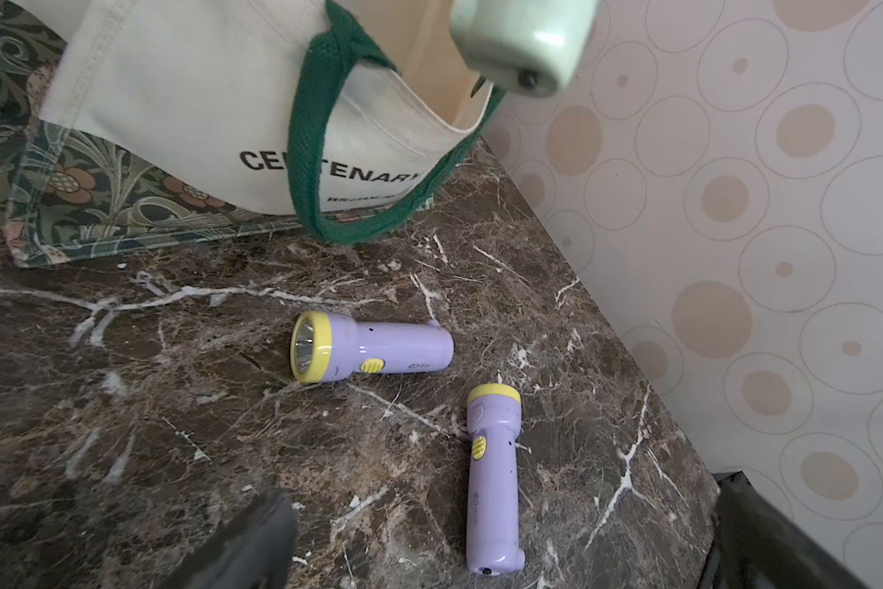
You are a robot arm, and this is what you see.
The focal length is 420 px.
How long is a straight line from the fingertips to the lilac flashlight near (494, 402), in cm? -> The gap is 24.8 cm.
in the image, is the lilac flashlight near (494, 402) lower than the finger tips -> No.
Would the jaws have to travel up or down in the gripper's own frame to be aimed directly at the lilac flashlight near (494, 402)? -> Shift down.
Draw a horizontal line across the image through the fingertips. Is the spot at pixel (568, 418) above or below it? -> In the image, the spot at pixel (568, 418) is above the fingertips.
